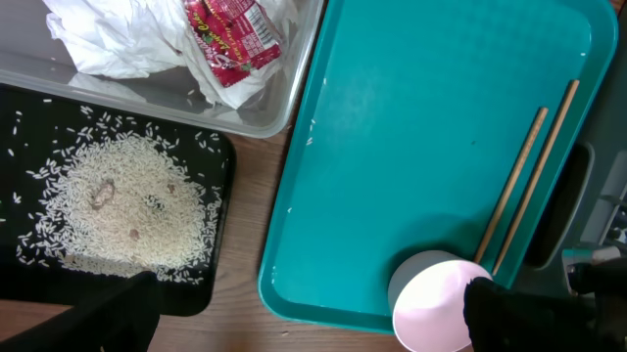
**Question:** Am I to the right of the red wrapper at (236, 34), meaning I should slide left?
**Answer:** Yep

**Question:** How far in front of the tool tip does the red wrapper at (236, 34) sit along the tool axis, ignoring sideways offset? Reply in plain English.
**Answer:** Along where the gripper points, the separation between its tips and the red wrapper at (236, 34) is 21 cm.

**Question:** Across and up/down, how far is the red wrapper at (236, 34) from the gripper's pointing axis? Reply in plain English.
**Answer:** Aligning the claw with the red wrapper at (236, 34) in the gripper's own frame takes 6 cm to the left and 6 cm up.

